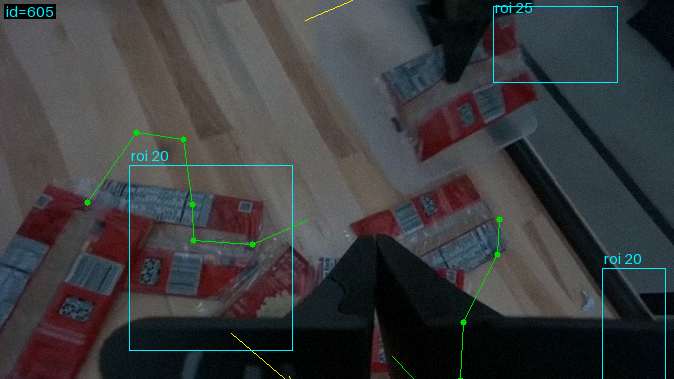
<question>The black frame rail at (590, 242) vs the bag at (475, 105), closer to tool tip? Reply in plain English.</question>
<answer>The jaws are nearer to one of the black frame rail at (590, 242) and the bag at (475, 105), namely the bag.</answer>
